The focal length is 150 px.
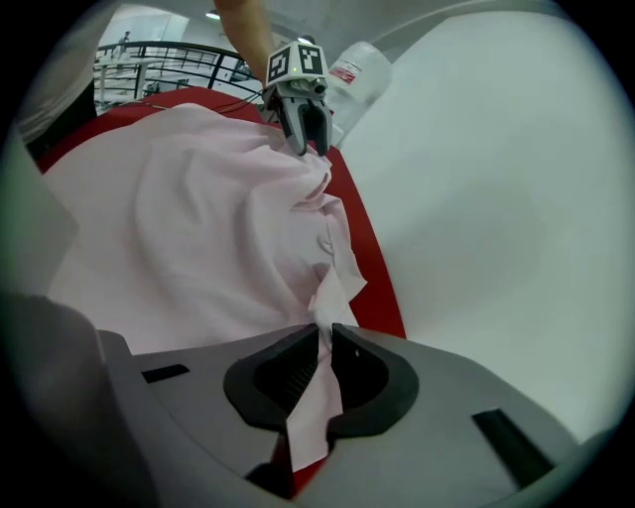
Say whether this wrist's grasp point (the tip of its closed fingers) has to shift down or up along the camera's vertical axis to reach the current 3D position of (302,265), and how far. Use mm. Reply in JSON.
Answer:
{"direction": "up", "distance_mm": 37}

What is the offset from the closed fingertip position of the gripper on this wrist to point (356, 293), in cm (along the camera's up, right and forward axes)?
(0.0, 5.1, 8.6)

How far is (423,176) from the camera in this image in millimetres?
297

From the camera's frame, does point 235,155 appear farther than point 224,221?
Yes

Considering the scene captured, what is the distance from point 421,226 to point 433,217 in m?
0.031

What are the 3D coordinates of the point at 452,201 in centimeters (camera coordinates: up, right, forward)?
(10.0, 25.3, 23.1)

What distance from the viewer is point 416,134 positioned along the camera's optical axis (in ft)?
1.075

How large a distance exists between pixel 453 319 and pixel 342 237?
23.7cm

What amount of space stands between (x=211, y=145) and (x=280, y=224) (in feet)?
0.658

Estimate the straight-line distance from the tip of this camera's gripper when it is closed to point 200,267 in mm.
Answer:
114

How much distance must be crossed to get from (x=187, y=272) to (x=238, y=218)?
0.089 m

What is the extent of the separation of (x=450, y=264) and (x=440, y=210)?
0.112 metres

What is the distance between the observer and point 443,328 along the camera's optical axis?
0.195 meters

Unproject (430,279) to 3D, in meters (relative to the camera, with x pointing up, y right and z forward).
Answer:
(-0.049, 0.197, 0.241)

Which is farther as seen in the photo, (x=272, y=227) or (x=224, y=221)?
(x=272, y=227)

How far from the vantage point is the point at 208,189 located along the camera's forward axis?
15.6cm

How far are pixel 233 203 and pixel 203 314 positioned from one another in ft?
0.448

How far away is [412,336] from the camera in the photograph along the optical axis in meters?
0.232

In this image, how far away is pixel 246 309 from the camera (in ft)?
0.408

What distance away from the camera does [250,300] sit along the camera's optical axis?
13.1 cm

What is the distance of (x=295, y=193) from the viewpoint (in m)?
0.229

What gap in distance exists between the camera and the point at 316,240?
234 mm

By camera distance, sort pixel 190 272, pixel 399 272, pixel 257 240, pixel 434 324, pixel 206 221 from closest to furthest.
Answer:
pixel 190 272 < pixel 206 221 < pixel 257 240 < pixel 434 324 < pixel 399 272

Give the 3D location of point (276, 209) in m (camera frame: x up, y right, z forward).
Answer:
(0.063, -0.069, 0.208)

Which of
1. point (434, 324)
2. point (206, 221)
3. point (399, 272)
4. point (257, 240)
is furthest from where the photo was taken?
point (399, 272)

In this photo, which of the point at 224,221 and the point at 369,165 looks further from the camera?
the point at 369,165

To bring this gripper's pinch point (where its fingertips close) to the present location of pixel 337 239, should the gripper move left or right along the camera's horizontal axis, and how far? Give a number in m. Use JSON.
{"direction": "right", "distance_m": 0.032}
